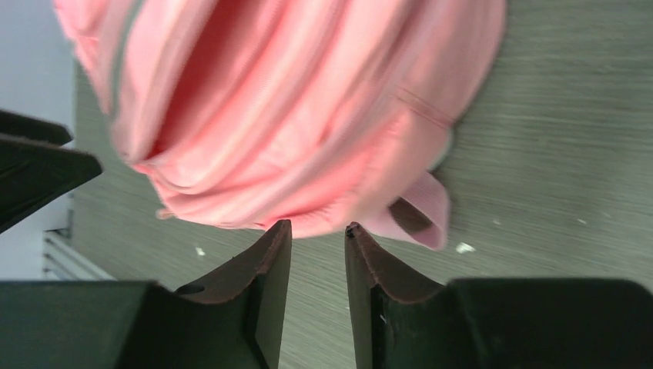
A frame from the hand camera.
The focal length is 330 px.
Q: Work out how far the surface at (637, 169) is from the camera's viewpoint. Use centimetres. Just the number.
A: 17.7
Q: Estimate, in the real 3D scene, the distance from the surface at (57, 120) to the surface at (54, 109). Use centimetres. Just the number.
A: 1.8
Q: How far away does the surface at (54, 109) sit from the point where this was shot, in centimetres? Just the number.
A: 55.2
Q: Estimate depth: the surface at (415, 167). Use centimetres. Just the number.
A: 19.0
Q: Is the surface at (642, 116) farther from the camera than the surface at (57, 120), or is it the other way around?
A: surface at (57, 120)
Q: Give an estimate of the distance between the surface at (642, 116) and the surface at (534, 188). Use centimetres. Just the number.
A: 6.2
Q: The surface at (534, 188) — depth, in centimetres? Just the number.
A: 20.2
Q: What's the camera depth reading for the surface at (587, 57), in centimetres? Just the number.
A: 18.4
